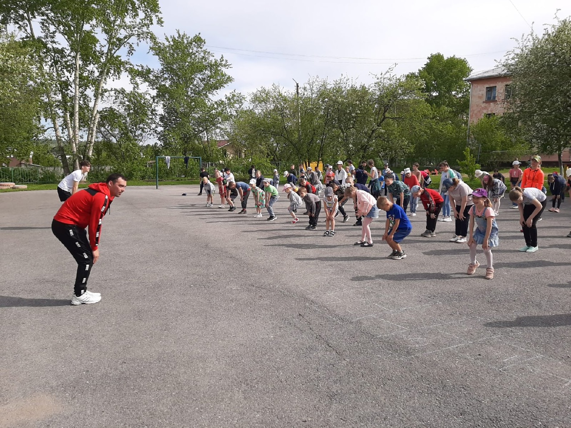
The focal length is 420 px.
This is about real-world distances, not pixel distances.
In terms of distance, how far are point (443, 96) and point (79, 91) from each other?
4939 centimetres

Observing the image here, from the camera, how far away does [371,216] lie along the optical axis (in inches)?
356

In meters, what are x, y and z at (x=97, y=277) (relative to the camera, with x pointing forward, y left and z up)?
(6.74, 3.06, -1.04)

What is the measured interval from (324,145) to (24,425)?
34.4m

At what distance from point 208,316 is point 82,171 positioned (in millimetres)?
7629

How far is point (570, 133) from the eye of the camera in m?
21.7

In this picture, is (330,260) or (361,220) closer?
(330,260)

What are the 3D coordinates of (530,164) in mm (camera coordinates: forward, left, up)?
(11539, -6790, 1368)

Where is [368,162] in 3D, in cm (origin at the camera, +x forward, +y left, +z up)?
(1447, -289, 181)

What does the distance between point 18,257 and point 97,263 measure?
1.98m

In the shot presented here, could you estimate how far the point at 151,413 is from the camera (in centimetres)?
311

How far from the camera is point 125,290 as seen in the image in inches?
239

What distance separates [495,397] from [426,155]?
148 feet

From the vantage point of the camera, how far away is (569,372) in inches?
144

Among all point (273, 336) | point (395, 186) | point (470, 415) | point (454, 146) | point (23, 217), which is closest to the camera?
point (470, 415)

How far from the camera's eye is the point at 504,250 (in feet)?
28.1

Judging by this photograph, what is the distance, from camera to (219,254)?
8.43 metres

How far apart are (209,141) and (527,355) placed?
157 ft

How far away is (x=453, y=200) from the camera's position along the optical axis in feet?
31.4

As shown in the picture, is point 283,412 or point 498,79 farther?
point 498,79

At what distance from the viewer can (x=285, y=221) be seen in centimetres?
1326

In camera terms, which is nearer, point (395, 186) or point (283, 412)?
point (283, 412)

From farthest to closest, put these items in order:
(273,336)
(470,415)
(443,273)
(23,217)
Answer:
1. (23,217)
2. (443,273)
3. (273,336)
4. (470,415)
